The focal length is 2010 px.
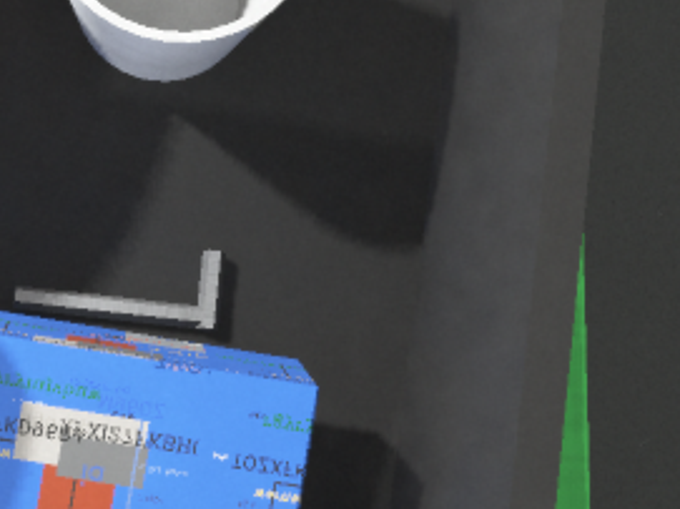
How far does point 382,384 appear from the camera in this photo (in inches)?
25.47

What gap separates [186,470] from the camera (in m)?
0.552

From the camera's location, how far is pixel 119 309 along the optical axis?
0.632m

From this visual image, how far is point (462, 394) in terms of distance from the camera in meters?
0.551
